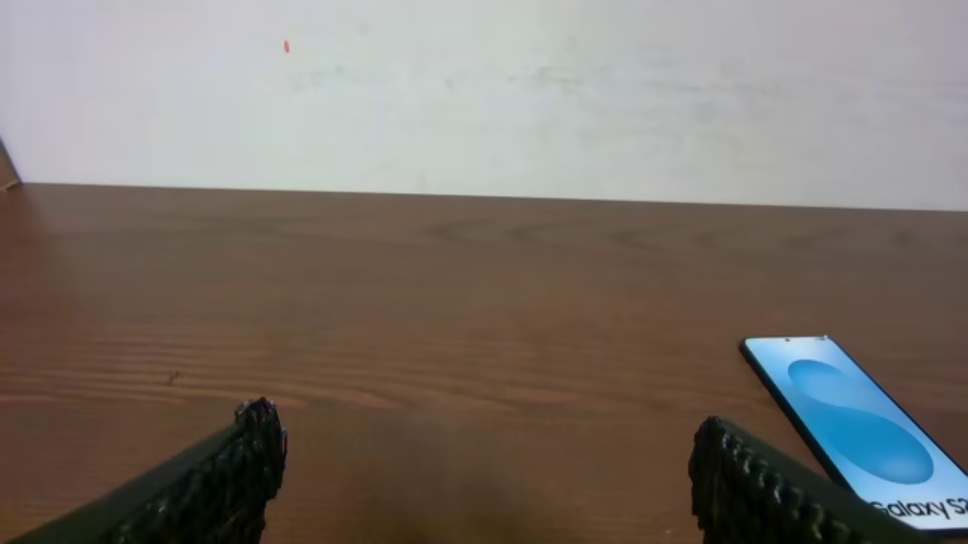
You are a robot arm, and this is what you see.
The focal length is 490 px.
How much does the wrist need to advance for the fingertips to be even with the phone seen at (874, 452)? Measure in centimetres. 14.4 cm
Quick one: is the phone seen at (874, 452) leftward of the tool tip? No
